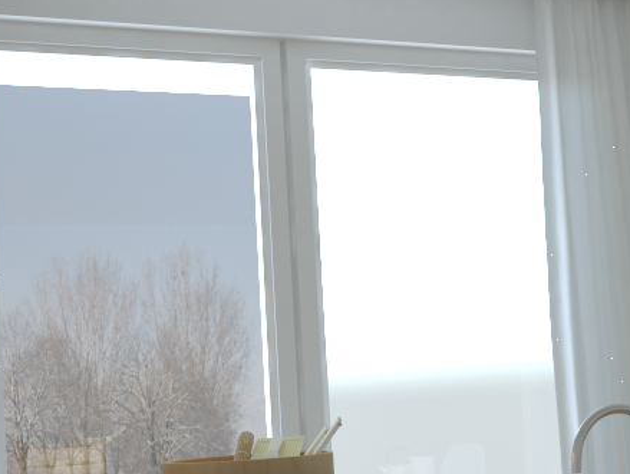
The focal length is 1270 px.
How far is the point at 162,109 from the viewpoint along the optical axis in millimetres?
4302

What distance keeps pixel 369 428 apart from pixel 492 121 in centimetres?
124

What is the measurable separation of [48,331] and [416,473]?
4.44 ft

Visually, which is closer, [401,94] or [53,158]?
[53,158]

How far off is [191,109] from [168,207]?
0.35 metres

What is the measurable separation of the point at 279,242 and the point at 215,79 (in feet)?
1.94

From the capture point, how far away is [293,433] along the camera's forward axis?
426cm

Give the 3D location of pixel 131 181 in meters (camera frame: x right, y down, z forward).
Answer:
(-0.60, -0.18, 4.23)

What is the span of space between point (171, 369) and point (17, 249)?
62cm

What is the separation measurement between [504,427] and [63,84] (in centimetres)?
194

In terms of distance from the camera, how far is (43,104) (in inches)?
164

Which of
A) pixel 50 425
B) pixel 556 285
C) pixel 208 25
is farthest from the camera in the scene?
pixel 556 285

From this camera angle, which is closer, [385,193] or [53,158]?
[53,158]

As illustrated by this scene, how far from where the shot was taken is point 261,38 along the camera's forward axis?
14.5 ft

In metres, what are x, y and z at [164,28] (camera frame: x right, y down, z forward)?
(-0.49, -0.69, 4.27)

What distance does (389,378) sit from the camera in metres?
4.44

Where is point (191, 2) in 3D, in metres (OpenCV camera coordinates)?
(-0.41, -0.78, 4.29)

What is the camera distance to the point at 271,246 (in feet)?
14.2

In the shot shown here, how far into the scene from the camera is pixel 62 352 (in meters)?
4.08

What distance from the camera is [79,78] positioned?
423cm

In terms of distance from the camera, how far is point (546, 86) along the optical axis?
4.69 metres

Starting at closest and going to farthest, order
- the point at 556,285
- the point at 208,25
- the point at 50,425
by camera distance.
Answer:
the point at 50,425
the point at 208,25
the point at 556,285

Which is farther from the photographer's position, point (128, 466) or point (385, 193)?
point (385, 193)
